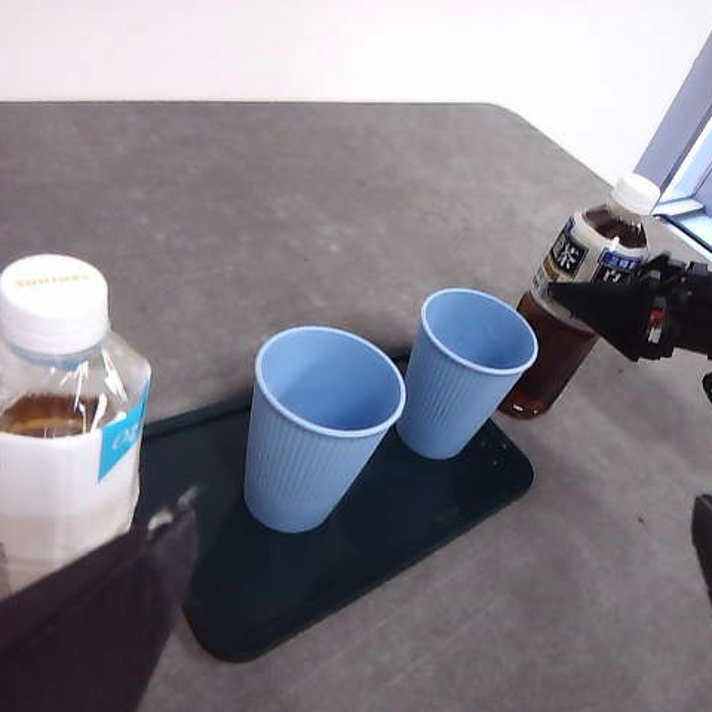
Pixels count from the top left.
Compute the lateral displacement of the dark bottle at (561, 334) from the center of the fingertips. Roughly is fine. Right by 87 millimetres.
How far must I push the gripper forward so the fingertips line up with the jasmine tea bottle at (49, 416)? Roughly is fine. 95 millimetres.
Is the jasmine tea bottle at (49, 416) located on the left relative to the gripper in this image? Yes or no? Yes.
